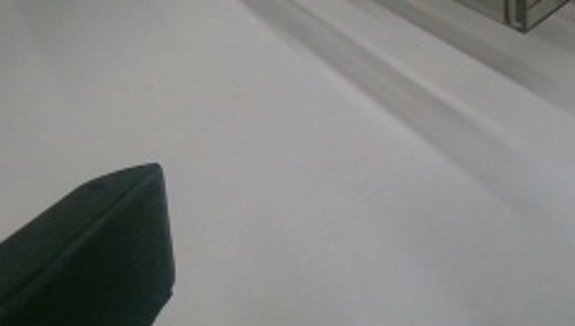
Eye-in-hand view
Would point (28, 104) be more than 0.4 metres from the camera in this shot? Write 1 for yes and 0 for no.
0
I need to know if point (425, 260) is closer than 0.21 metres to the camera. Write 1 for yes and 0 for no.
1
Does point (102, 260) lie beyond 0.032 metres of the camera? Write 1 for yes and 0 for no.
1
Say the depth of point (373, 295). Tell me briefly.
Its depth is about 0.142 metres.
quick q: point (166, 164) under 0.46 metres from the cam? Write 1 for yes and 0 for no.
1
